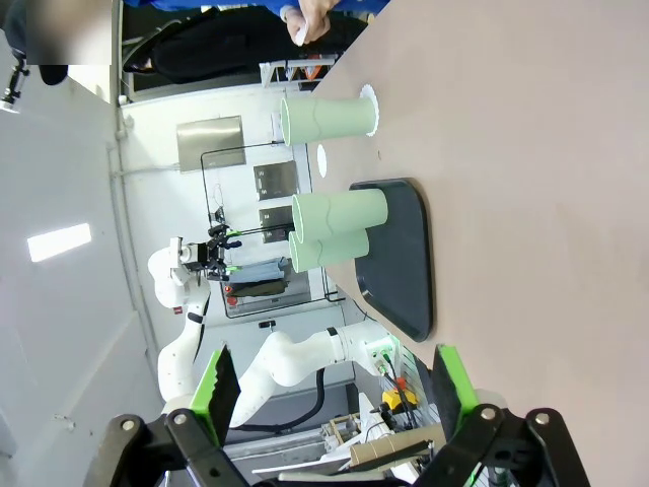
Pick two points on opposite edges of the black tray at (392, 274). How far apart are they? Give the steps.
Actual size ≈ 26.6 cm
Edges: (388, 179), (398, 326)
Size in pixels = √((398 - 388)² + (326 - 179)²) = 147 px
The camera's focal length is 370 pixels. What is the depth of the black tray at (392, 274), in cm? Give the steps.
Distance from the camera = focal length · actual size / size in pixels = 370 · 26.6 / 147 = 67.0 cm
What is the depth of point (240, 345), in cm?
445.9
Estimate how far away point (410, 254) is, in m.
0.580
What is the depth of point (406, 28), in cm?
45.1
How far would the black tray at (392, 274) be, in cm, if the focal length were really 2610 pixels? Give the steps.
Distance from the camera = focal length · actual size / size in pixels = 2610 · 26.6 / 147 = 472.3 cm
